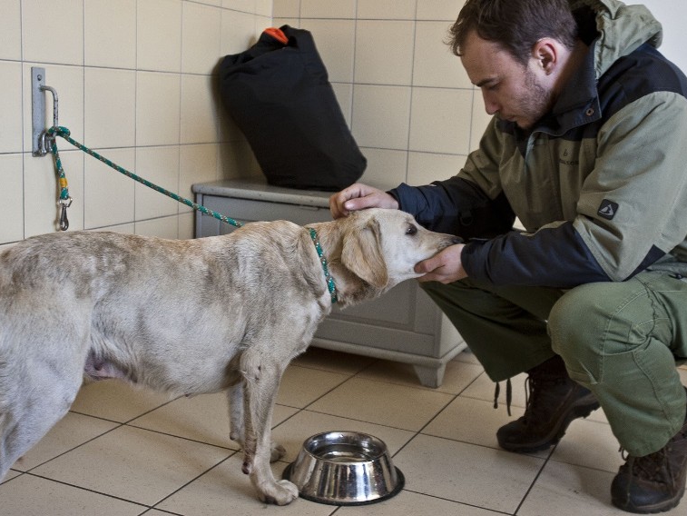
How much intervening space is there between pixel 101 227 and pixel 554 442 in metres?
1.70

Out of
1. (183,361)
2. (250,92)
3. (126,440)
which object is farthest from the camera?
(250,92)

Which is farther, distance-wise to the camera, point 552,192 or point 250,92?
point 250,92

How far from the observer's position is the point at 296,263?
2162 mm

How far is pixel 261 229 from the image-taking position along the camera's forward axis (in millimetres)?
2212

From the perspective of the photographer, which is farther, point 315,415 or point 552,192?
point 315,415

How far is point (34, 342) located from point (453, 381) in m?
1.84

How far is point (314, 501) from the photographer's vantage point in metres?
2.19

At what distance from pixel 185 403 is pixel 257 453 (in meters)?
0.77

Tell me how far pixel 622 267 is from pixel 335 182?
1534 millimetres

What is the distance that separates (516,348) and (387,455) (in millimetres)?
552

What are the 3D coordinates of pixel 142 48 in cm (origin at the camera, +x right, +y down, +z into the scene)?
(-73, -76, 304)

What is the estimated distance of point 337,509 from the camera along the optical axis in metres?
2.15

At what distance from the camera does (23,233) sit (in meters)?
2.65

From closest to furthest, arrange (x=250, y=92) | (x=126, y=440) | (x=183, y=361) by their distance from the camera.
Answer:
(x=183, y=361)
(x=126, y=440)
(x=250, y=92)

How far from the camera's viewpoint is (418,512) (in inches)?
84.5

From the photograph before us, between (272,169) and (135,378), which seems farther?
(272,169)

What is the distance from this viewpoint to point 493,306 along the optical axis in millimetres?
2560

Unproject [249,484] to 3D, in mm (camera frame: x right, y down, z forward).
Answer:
(-258, 620, 2279)

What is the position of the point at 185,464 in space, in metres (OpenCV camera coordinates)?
(-0.45, 0.59, 2.39)

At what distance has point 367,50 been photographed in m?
3.67

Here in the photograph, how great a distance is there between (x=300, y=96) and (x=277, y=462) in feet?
5.11

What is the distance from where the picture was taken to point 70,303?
6.15ft
